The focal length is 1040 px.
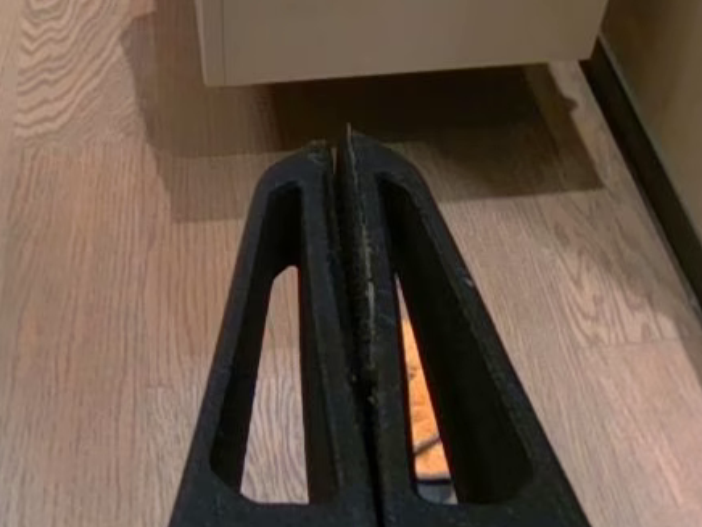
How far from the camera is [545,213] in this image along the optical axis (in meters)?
1.053

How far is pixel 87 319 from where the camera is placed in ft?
3.028

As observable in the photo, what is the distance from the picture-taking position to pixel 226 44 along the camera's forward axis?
932 mm

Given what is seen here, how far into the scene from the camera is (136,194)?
1.023 metres

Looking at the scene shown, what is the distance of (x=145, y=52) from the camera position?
1.161 m

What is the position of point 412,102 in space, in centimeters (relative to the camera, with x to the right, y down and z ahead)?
(6.3, -18.1, 114.4)

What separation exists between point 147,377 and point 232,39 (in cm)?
31.3

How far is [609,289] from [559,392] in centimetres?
13.0

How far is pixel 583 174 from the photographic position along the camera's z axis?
1091 mm

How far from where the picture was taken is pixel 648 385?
93.4 centimetres

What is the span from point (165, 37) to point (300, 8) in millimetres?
316

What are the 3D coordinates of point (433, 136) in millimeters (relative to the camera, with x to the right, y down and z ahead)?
(83, -139, 1112)

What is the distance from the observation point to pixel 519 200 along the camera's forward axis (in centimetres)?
106.0

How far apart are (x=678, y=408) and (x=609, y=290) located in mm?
130

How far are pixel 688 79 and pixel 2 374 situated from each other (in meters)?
0.666

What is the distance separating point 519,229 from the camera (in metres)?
1.038

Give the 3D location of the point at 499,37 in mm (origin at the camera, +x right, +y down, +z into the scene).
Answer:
(137, -217, 993)
